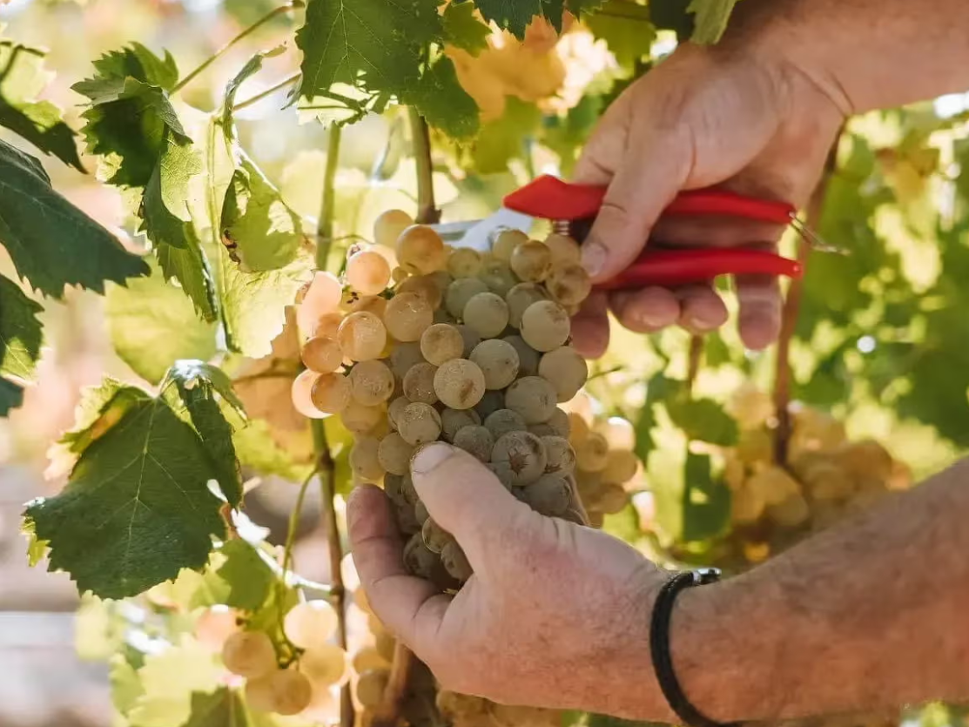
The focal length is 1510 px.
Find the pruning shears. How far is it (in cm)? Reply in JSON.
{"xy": [653, 262], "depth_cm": 66.0}
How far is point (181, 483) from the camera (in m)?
0.56
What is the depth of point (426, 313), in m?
0.54
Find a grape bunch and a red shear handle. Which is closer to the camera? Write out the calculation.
Grape bunch: pixel (455, 370), depth ≈ 52.2 cm
Red shear handle: pixel (685, 204), depth ≈ 67.0 cm
Comparison: 52.2 < 67.0
Answer: grape bunch
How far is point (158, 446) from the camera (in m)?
0.57
